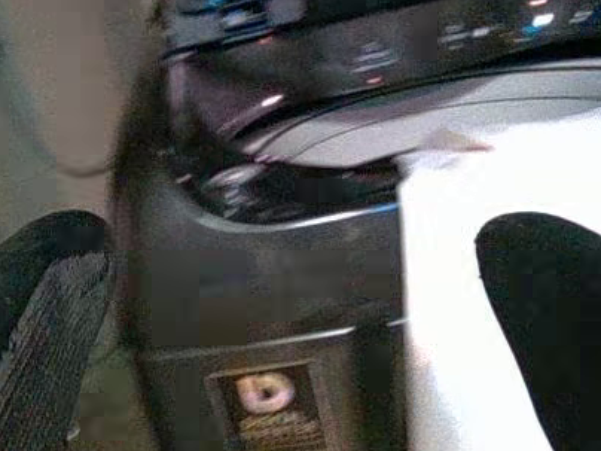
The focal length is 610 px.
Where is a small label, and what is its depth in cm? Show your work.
Pixel: (271, 410)
Endpoints: (223, 430), (328, 411)
Size in pixels = √((328 − 223)² + (430 − 411)²) = 107 px
True size ≈ 4.9 cm
Distance = focal length × true size / size in pixels = 610 × 4.9 / 107 = 27.9 cm
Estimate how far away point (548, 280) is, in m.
0.083
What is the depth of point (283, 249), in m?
0.251
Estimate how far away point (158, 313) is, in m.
0.266
